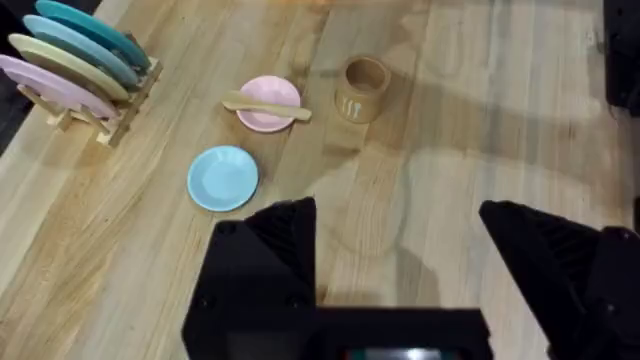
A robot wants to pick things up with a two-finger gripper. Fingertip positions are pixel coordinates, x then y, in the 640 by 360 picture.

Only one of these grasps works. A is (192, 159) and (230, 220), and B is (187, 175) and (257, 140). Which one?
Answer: A

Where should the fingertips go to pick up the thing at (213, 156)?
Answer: [[188, 200], [259, 161]]

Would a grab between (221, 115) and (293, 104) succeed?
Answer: No

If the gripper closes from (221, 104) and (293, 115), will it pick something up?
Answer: No

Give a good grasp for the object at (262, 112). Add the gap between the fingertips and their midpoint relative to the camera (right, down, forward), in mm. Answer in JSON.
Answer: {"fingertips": [[236, 126], [307, 107]], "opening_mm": 90, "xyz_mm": [-55, -82, 446]}

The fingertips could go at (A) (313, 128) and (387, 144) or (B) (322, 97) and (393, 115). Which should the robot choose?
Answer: B

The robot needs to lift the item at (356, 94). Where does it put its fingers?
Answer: [[329, 85], [393, 98]]

